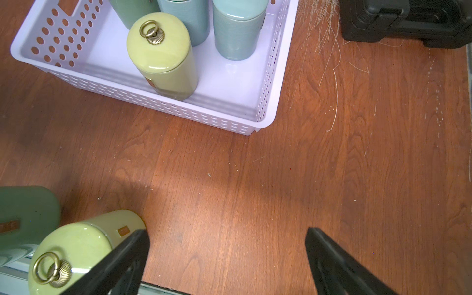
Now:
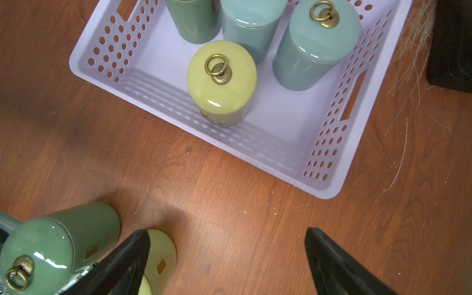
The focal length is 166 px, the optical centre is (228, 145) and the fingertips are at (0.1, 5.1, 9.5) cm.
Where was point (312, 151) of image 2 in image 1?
[258, 104]
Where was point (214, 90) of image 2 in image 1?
[151, 51]
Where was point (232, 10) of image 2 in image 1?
out of view
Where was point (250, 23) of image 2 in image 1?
out of view
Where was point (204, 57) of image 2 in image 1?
[139, 25]
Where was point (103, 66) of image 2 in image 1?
[50, 57]
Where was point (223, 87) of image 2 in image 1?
[159, 47]
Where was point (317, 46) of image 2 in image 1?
[239, 6]
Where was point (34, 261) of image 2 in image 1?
out of view
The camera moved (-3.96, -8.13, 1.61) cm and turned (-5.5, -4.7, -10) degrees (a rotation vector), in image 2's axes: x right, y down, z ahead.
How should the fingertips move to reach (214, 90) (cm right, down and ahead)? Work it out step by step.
Same point in image 1: (151, 51)
Lens distortion: small
Without the rotation = (151, 51) rotated by (5.5, 4.7, 10) degrees = (182, 21)
Parallax in y = 21 - 90 = -69 px
Pixels from centre = 21 - 145 = -124 px
Depth = (focal length × move down - pixels from centre × move ahead) / parallax = (166 × (-8.13) - (-124) × 1.61) / (-69) = (-1349.58 - (-199.64)) / (-69) = -1149.94 / (-69) = 16.7 cm
Right of the camera ≈ -1.4 cm
Down from the camera ≈ -5.1 cm
Offset = (right, down, depth) - fingertips = (-1.4, -5.1, 16.7) - (0.1, 5.1, 9.5) = (-1.5, -10.2, 7.2) cm
If I closed now, would that point be between the fingertips? no
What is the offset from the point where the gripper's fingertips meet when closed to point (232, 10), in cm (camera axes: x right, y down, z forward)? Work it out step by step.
Same point in image 1: out of view, so can't triangulate
Depth by eye ≈ 18.9 cm
Right of the camera ≈ 0.5 cm
Down from the camera ≈ -14.3 cm
Offset = (right, down, depth) - fingertips = (0.5, -14.3, 18.9) - (0.1, 5.1, 9.5) = (0.4, -19.4, 9.4) cm
If I closed now, would that point be between the fingertips? no
